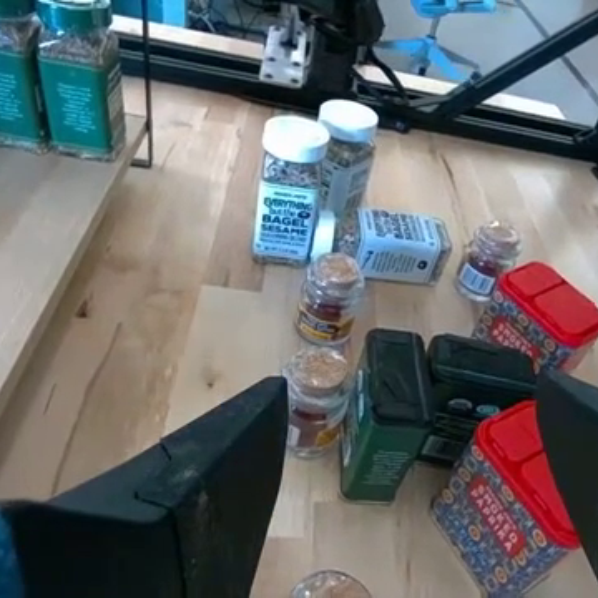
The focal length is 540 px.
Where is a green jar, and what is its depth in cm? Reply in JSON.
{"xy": [78, 52], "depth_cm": 34.7}
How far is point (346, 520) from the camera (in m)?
0.291
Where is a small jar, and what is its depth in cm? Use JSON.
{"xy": [492, 251], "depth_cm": 42.1}
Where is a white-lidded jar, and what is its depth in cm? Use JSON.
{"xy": [348, 117], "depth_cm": 40.5}
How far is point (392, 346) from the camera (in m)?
0.277
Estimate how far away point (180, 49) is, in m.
0.634
